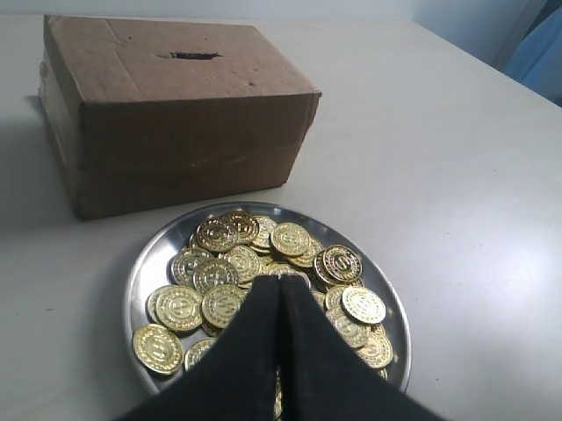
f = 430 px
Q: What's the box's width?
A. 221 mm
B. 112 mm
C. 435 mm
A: A
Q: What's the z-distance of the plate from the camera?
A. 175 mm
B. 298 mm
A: B
